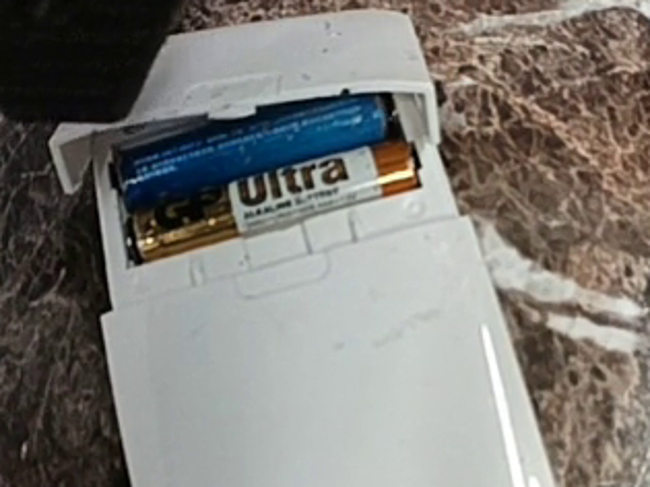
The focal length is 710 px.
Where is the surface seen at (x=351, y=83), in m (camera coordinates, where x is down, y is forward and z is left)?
(-0.023, 0.100, -0.004)

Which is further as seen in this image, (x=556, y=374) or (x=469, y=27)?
(x=469, y=27)

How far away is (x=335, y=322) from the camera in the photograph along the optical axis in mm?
92

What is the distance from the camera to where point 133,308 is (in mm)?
97

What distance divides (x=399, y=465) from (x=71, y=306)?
0.208 ft

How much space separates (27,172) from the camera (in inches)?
4.95

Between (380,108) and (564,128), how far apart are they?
0.118ft

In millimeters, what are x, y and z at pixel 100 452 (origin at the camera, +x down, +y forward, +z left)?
(33, 107, 37)

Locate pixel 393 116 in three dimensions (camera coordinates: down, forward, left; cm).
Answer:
(-1.9, 10.4, -1.0)

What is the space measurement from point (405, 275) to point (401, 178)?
0.015 m

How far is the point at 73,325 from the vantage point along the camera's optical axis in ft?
0.376

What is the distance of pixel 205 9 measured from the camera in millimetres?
134

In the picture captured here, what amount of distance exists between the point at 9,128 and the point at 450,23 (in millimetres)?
87

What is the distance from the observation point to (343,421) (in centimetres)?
8.7

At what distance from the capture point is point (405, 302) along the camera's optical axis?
92 mm

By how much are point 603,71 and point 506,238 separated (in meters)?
0.039

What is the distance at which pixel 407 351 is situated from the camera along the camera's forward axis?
9.0 cm

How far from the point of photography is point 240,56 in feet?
0.353

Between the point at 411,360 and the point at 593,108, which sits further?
the point at 593,108

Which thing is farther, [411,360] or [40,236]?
[40,236]
